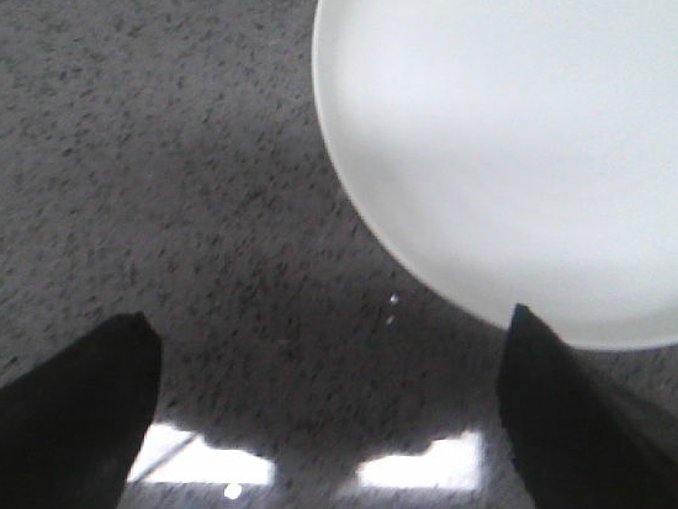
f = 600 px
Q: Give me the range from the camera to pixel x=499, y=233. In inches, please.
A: 8.3 in
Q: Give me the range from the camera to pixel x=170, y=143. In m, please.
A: 0.216 m
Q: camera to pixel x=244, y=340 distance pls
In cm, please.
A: 20.6 cm
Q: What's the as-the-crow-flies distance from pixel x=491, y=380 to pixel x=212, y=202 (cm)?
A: 11.3 cm
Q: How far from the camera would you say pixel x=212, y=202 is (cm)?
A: 21.3 cm
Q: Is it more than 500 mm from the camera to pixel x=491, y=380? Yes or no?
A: No
